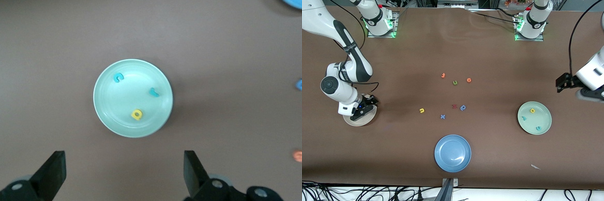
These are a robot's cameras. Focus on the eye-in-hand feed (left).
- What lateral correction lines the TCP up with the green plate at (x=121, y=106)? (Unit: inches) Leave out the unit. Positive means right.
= -1.3
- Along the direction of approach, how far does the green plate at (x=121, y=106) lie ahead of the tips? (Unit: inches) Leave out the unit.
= 13.8
